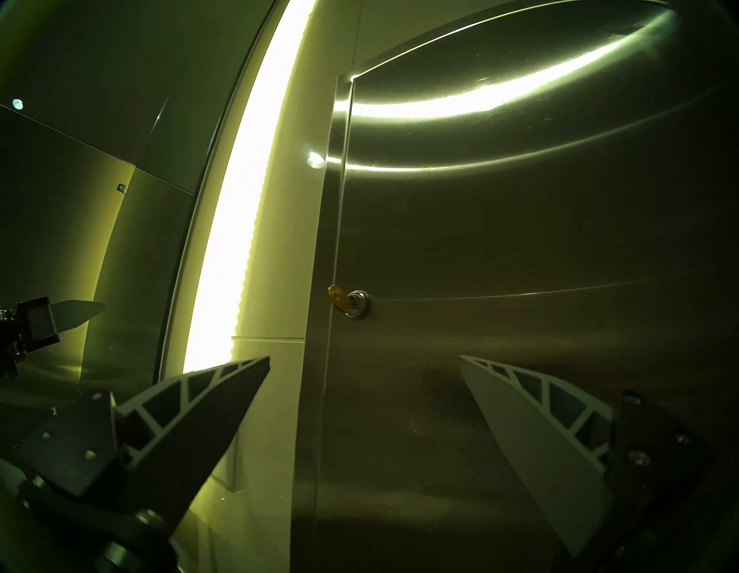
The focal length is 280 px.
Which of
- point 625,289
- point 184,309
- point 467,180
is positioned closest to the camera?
point 625,289

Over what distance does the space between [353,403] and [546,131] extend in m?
0.217

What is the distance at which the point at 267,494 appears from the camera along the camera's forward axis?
219 mm

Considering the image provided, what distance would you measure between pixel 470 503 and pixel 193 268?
322 mm

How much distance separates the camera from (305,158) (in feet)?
1.012

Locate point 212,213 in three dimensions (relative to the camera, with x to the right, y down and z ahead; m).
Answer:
(-0.178, -0.083, 0.314)

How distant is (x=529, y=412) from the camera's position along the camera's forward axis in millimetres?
71

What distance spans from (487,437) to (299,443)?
0.141 meters

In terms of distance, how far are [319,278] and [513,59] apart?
23.3 cm

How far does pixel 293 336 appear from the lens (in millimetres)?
247

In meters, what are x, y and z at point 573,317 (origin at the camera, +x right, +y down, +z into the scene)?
(0.104, 0.016, 0.129)

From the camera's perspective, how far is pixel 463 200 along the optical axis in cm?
17.9

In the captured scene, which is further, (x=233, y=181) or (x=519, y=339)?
(x=233, y=181)

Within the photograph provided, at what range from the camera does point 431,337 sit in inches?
6.66

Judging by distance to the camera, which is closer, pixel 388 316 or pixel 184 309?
pixel 388 316

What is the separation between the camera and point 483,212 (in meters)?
0.169

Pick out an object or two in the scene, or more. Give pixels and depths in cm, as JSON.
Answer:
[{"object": "small round lock", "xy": [359, 304], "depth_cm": 20.1}]

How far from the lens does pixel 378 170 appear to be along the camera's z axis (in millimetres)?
230
